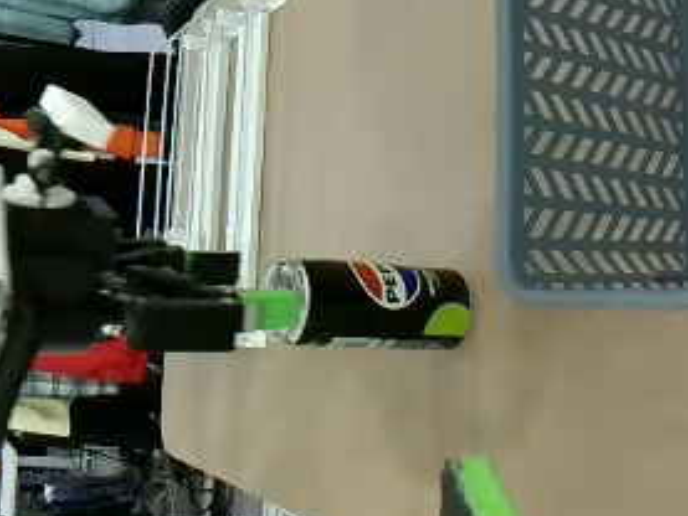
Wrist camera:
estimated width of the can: 2.0 in
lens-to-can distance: 21.4 in
